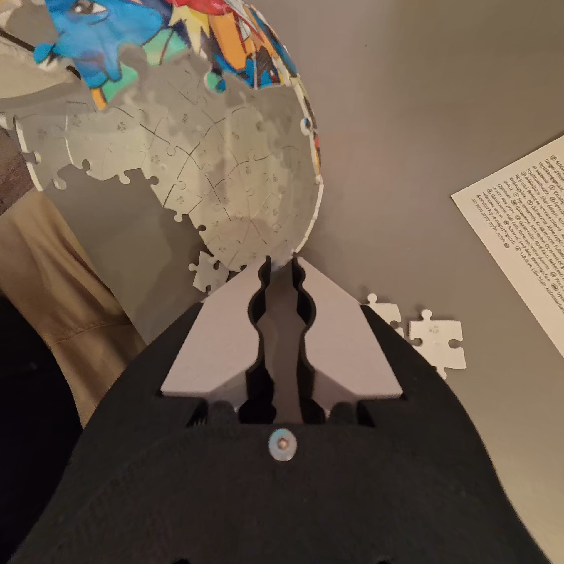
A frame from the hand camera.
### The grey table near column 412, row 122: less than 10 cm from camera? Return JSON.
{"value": false}

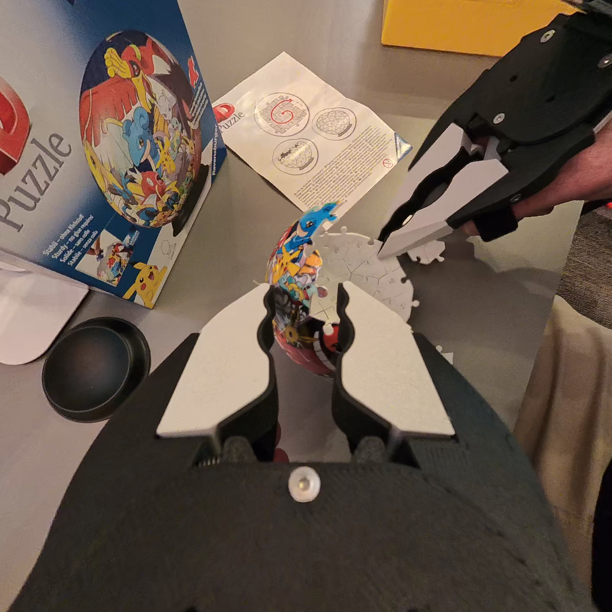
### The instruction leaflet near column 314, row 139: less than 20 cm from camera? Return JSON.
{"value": false}

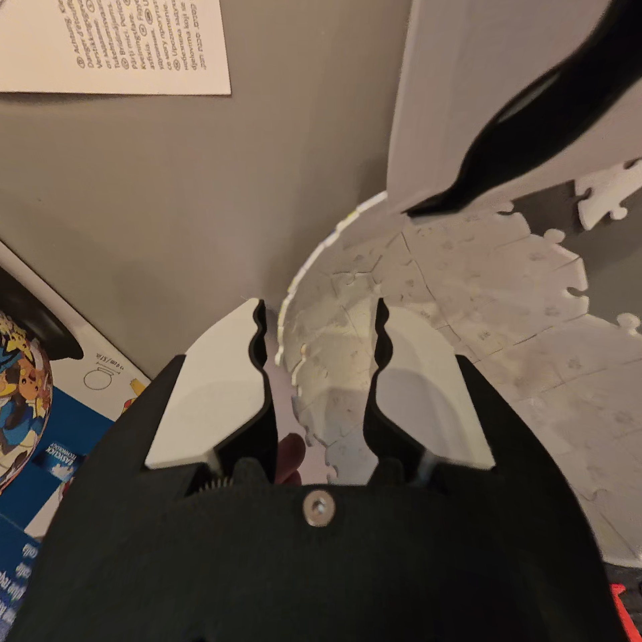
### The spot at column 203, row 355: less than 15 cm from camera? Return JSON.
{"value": true}

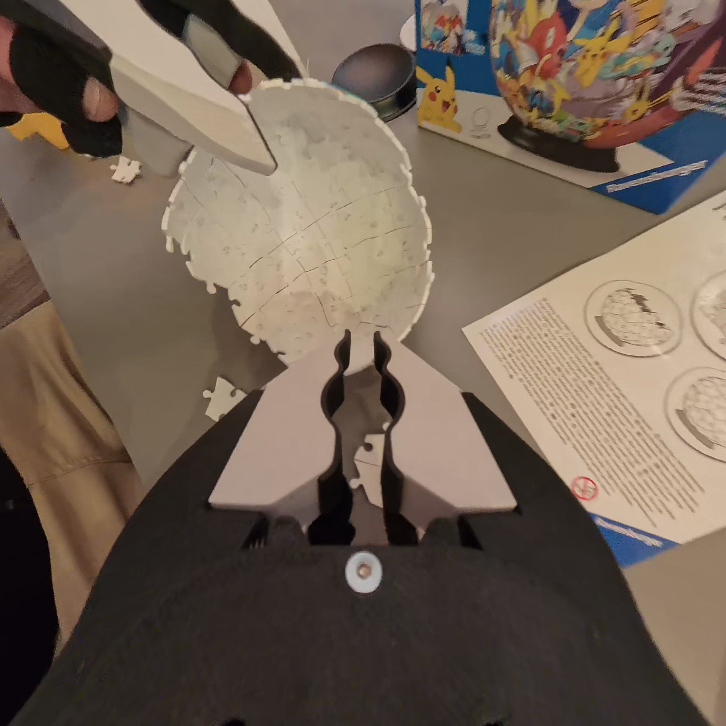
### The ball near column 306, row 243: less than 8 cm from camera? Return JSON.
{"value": false}

